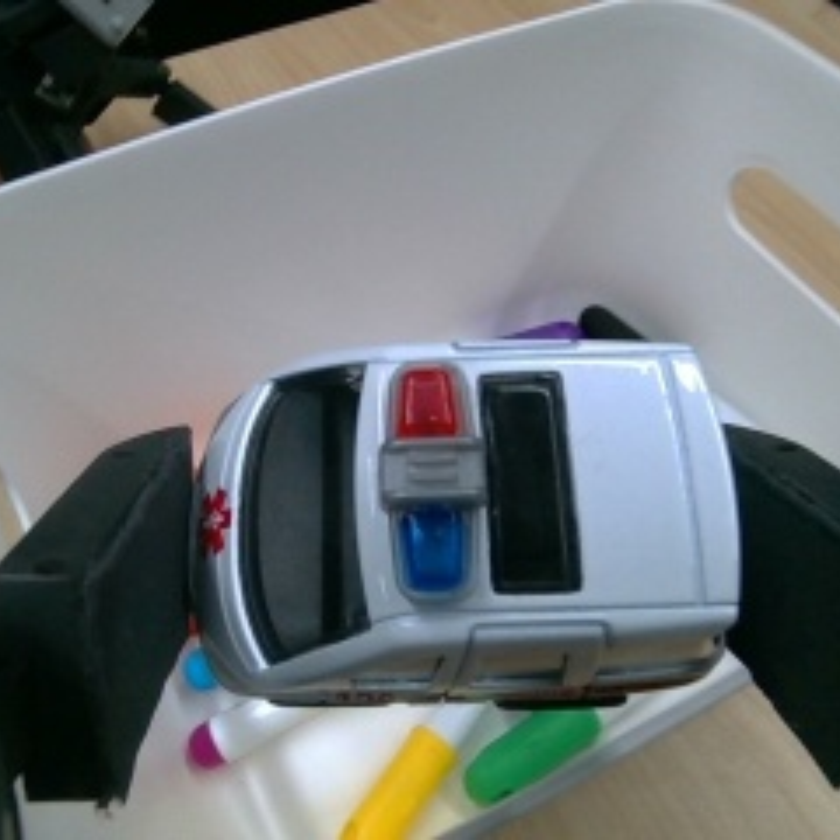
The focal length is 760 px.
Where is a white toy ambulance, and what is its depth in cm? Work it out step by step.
Location: (470, 526)
Edges: (204, 523), (736, 523)
Apparent size = 736 - 204 = 532 px
Real size ≈ 5.8 cm
Distance = focal length * real size / apparent size = 760 * 5.8 / 532 = 8.3 cm
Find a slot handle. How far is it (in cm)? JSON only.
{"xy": [838, 264], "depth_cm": 37.6}
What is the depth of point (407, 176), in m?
0.249
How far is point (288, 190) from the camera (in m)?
0.234
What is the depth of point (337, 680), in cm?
8.0
